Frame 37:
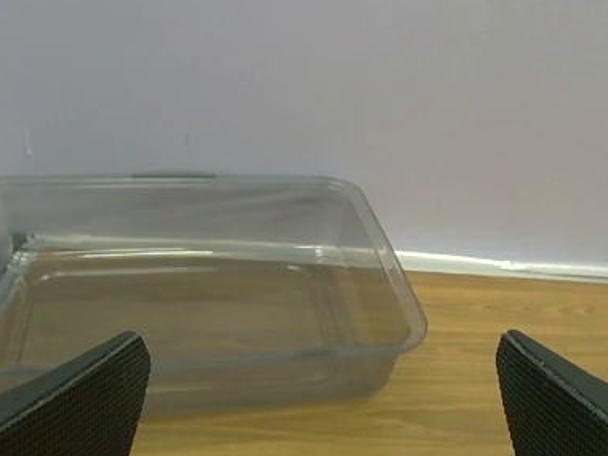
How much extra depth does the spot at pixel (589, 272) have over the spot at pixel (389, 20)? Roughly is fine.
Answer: 14 cm
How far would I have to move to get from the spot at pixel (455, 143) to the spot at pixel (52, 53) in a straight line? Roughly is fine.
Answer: 44 cm
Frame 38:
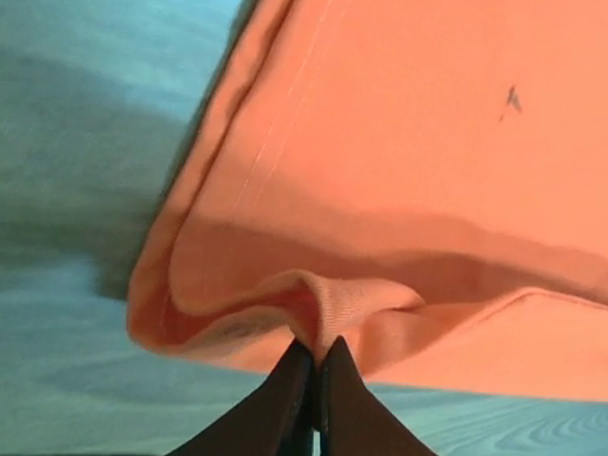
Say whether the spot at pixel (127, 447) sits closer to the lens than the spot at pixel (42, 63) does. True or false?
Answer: false
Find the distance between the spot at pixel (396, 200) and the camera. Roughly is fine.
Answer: 20 cm
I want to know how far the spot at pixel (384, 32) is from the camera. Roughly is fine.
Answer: 17 cm
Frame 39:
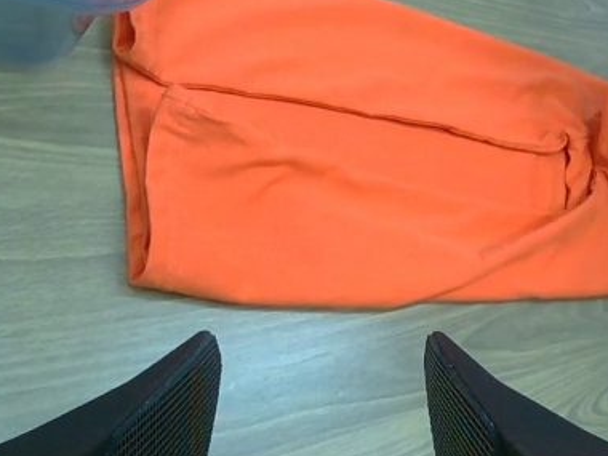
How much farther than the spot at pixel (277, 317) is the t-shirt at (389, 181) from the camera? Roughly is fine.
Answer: 7 cm
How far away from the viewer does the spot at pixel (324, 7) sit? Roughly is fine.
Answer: 43 cm
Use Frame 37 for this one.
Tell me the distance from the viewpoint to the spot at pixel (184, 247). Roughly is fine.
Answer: 76 cm
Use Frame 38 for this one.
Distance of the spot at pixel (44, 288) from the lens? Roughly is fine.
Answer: 15 cm
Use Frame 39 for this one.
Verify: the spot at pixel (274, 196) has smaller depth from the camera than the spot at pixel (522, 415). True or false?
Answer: false
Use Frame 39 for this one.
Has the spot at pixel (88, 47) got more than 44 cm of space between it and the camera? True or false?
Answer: false
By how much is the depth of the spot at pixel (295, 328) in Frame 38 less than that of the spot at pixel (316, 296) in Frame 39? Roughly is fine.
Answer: 19 cm
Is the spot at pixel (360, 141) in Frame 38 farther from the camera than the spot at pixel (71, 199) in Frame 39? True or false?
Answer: false
